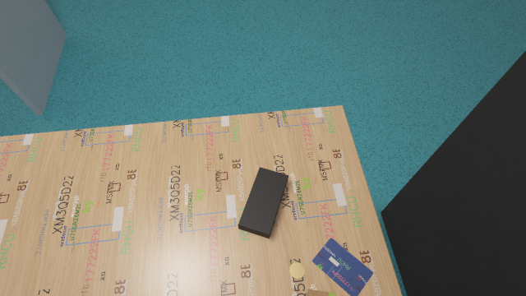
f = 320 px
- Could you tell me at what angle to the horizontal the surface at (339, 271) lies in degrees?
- About 0 degrees.
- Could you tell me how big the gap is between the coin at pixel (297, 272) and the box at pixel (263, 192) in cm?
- About 5.5 cm.
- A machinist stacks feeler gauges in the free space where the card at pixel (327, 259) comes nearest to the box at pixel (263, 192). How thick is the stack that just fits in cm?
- About 7.9 cm.
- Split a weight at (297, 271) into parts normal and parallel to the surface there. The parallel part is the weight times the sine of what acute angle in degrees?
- About 0 degrees.
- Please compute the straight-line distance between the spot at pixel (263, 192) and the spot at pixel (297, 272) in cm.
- About 14.3 cm.
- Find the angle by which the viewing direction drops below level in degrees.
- About 59 degrees.
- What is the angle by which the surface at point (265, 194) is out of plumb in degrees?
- About 90 degrees.
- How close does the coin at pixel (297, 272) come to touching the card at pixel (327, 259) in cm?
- About 1.7 cm.
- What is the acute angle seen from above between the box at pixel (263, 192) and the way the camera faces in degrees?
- About 18 degrees.
